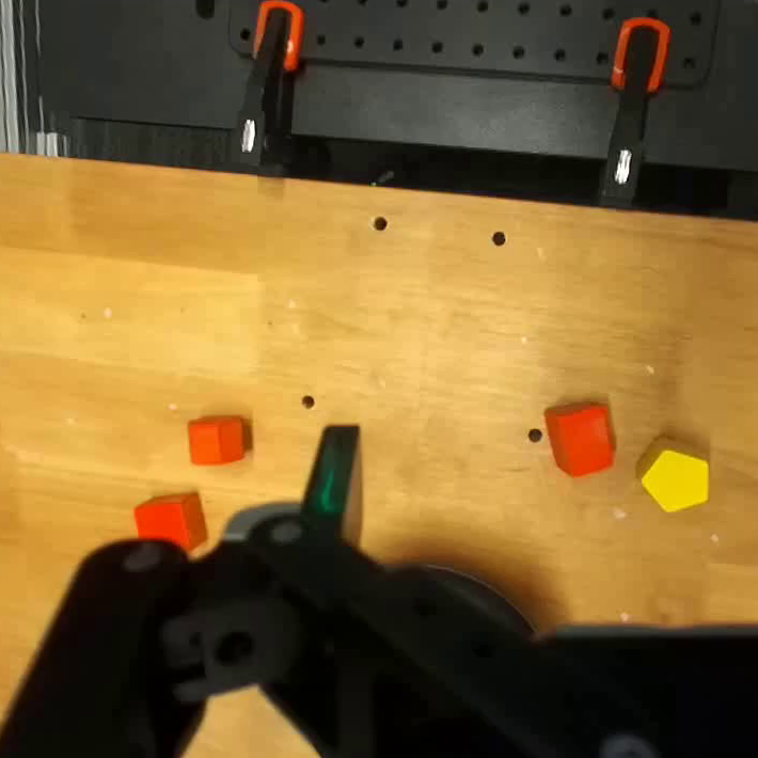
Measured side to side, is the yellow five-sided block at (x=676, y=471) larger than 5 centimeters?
no
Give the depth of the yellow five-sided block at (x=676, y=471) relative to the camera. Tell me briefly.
47.8 centimeters, roughly.
